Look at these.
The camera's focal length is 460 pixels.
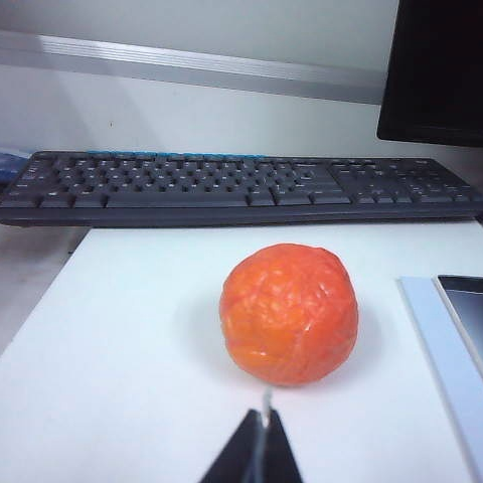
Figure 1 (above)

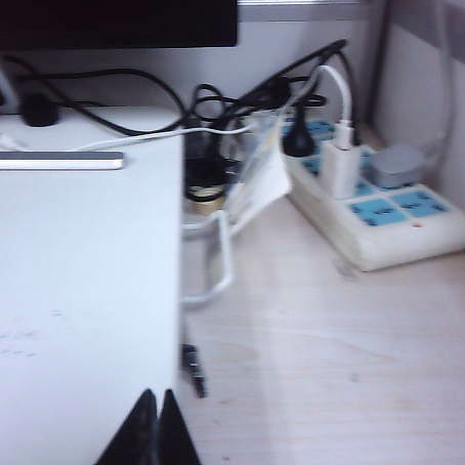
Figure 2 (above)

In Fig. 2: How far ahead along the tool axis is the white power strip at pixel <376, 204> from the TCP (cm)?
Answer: 27.6
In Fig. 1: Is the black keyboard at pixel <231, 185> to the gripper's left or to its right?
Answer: left
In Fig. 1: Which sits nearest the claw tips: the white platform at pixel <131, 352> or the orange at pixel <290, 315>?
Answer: orange
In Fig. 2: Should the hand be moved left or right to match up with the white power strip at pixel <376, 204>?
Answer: right
